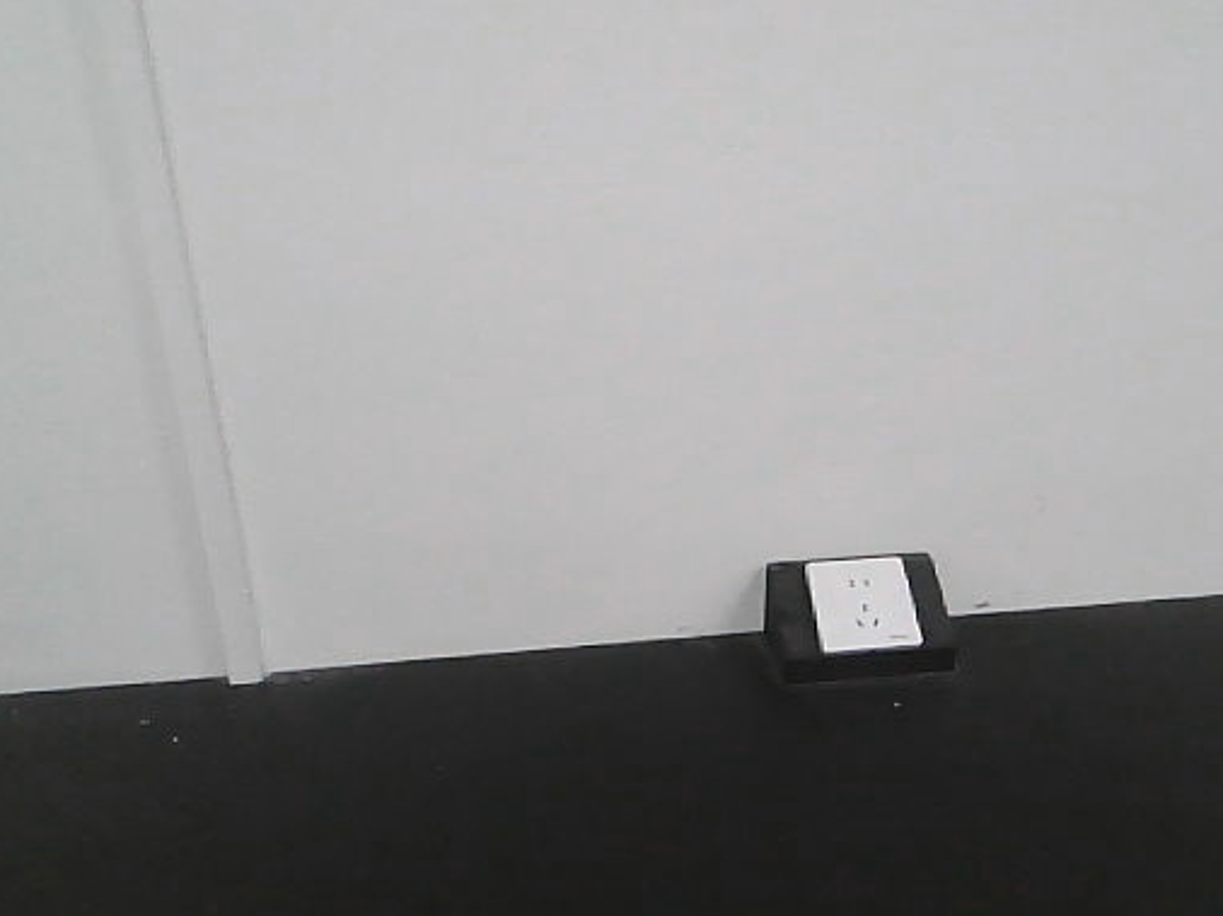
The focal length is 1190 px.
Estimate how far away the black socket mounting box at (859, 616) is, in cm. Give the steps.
Endpoints: (855, 556), (863, 677)
Actual size ~ 10.7 cm
Size in the image = sqrt((863 - 855)**2 + (677 - 556)**2) = 121 px
Distance from the camera = focal length * actual size / size in the image = 1190 * 10.7 / 121 = 105.2 cm
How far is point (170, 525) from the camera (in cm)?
94.0
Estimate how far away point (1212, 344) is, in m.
1.02
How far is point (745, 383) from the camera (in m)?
0.96
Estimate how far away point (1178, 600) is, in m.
1.11
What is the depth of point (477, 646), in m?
1.01
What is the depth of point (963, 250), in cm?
94.2
